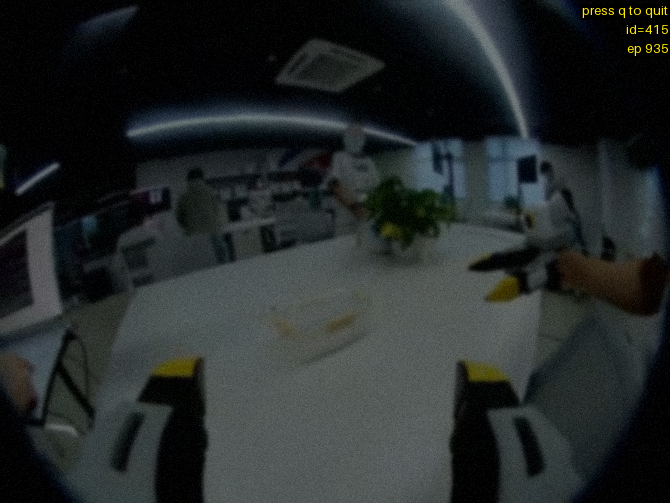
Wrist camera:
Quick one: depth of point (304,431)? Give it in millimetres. 229 millimeters
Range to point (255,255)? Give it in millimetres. 2957 millimeters
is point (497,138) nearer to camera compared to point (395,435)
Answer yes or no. No
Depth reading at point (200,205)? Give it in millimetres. 2102 millimeters
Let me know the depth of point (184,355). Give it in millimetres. 372 millimeters
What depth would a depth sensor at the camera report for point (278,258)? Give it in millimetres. 1080 millimeters
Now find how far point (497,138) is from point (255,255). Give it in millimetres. 5917 millimeters
